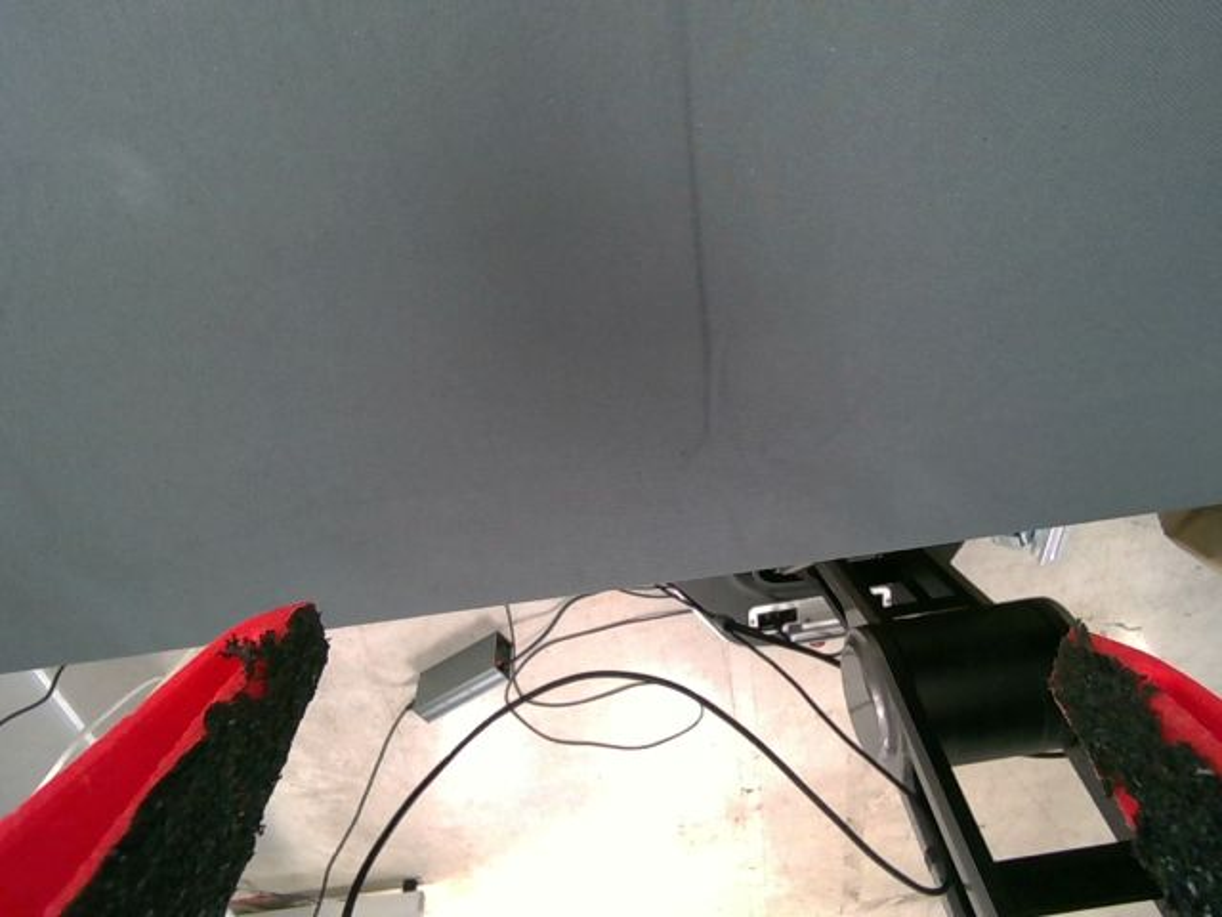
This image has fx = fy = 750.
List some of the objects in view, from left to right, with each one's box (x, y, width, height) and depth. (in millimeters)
- silver power adapter: [414, 632, 100, 90]; 1536 mm
- black metal frame: [810, 546, 351, 371]; 961 mm
- black cylindrical motor: [842, 598, 229, 172]; 591 mm

